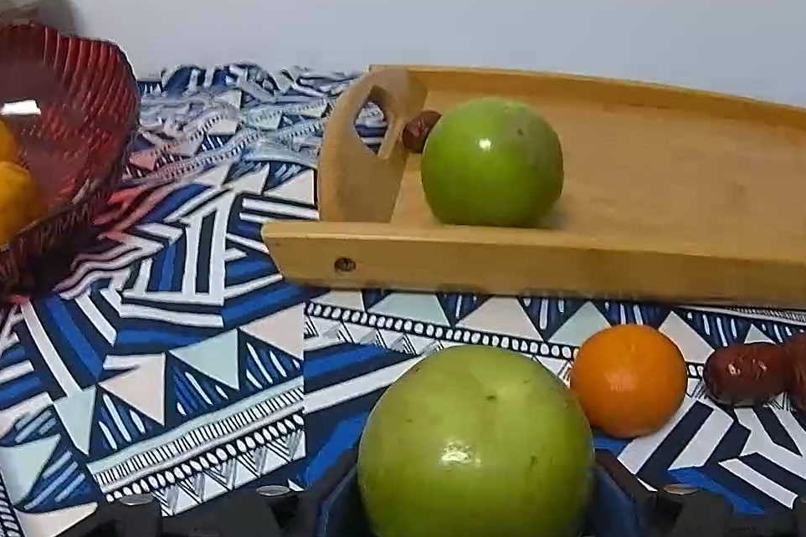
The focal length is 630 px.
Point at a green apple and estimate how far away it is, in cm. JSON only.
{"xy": [475, 456], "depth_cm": 11.3}
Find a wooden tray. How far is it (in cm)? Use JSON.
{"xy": [690, 196], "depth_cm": 30.5}
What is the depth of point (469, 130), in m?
0.223
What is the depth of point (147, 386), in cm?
19.4
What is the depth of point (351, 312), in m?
0.228
